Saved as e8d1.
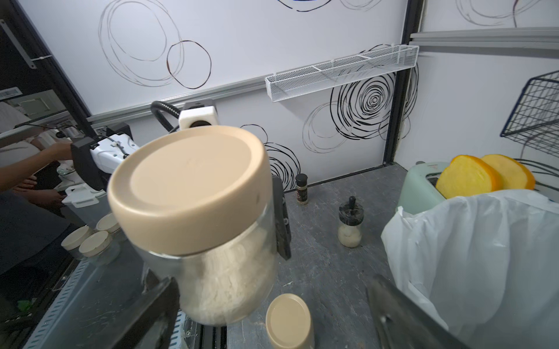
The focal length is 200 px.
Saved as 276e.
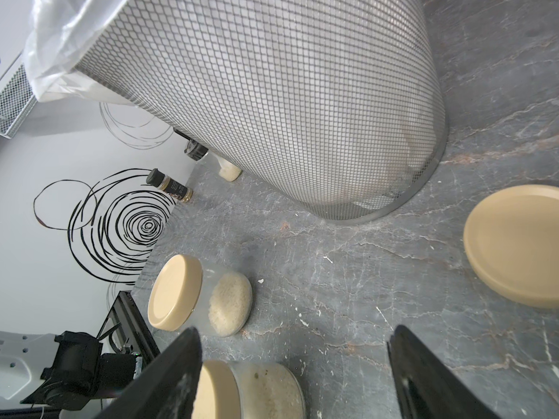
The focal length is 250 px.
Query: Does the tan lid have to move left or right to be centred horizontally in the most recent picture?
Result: left
